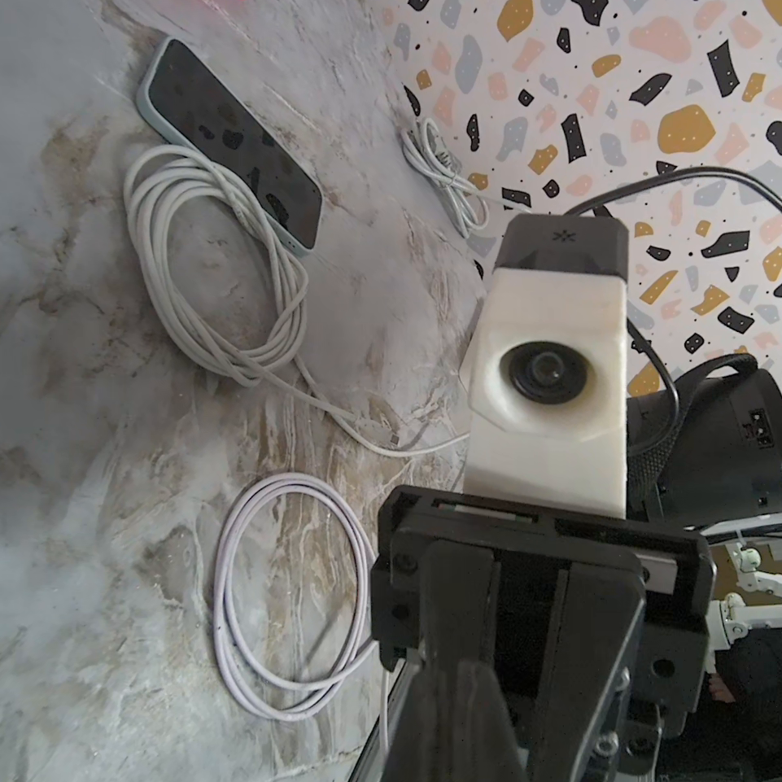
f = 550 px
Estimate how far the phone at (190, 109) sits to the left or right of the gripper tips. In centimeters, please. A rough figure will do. Probably 18 centimeters to the left.
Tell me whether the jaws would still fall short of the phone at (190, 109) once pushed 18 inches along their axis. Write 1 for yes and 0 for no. 0
